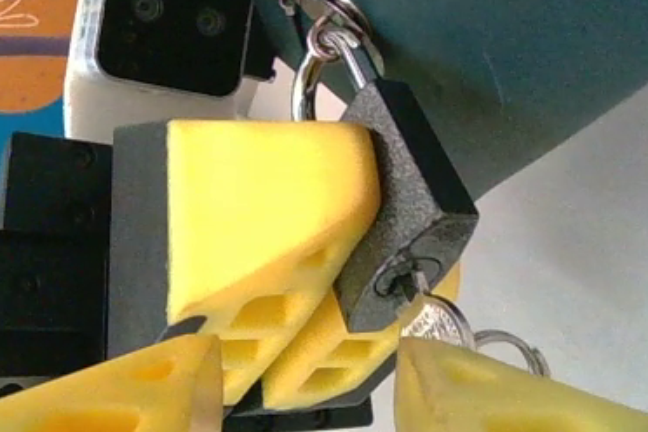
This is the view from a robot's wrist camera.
With y measured upward from the image's bottom edge, is the y of the key seen at (446,319) greater than the y of the padlock seen at (411,202)? Answer: No.
If the robot collected items in top-down order as shown in the photo, which of the padlock seen at (411,202) or the key seen at (446,319) would be collected later? Answer: The key.
Turning the photo upside down by flipping it top to bottom, on which side would the key seen at (446,319) appear, right or left? Answer: Right.
